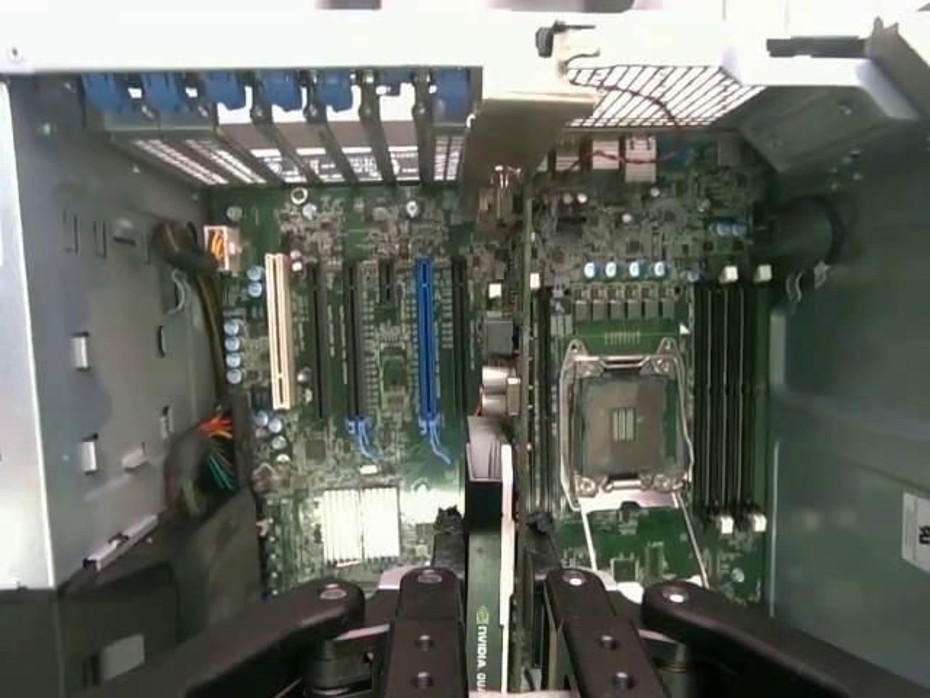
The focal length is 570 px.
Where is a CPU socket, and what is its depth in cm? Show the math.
Location: (625, 439)
Opposite edges: (622, 355), (627, 497)
Span in pixels = sqrt((627 - 622)**2 + (497 - 355)**2) = 142 px
True span ~ 8.5 cm
Distance from the camera = focal length * true span / span in pixels = 570 * 8.5 / 142 = 34.1 cm
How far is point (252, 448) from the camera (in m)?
0.33
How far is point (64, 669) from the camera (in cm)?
18.9
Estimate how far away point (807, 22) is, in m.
0.20
